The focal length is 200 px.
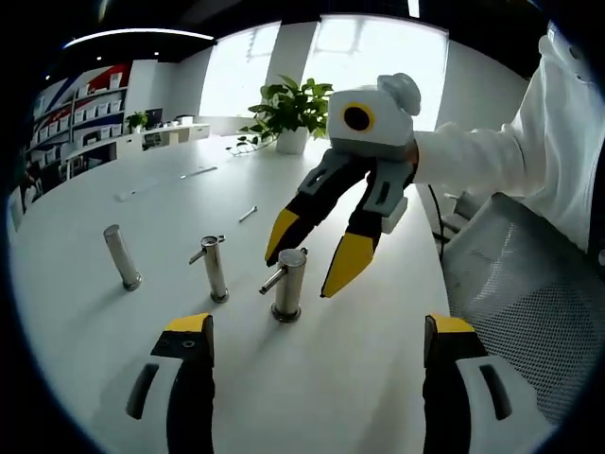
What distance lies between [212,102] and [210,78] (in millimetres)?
613

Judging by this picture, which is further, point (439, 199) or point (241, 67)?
point (241, 67)

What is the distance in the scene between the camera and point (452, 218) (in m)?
1.510

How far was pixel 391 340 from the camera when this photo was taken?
0.509ft

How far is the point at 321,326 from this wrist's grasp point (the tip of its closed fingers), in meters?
0.053

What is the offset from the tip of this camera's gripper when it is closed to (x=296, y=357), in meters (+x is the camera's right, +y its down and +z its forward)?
(-0.018, 0.039, 0.016)

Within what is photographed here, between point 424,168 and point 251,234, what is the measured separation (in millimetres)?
234

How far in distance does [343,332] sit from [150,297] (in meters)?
0.186

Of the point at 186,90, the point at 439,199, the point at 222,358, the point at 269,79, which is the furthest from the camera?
the point at 186,90

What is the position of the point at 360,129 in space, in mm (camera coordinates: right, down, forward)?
(38, -85, 149)

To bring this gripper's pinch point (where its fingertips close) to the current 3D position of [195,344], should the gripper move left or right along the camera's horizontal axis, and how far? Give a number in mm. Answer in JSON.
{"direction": "left", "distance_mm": 56}

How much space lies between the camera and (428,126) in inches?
72.23

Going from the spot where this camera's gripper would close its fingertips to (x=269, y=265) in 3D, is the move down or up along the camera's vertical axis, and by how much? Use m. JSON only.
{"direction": "up", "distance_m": 0.029}

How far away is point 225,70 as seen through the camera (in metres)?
2.552

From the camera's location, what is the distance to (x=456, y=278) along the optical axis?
252 mm

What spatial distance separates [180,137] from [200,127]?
1.479ft

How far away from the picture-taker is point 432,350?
72 mm

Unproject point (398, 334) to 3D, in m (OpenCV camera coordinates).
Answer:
(0.080, 0.100, 0.162)

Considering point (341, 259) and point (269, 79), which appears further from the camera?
point (269, 79)

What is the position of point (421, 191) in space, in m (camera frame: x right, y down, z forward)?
(1.275, -0.472, 2.139)

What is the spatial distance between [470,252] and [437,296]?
0.111 meters

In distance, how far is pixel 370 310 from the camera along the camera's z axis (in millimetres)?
185

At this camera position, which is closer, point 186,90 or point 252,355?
point 252,355

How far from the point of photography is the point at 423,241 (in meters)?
0.341

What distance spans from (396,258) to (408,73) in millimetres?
2555

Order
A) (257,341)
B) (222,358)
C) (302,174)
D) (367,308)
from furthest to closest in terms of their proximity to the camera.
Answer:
(302,174) > (367,308) > (257,341) > (222,358)

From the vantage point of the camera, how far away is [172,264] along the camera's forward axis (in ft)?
0.588
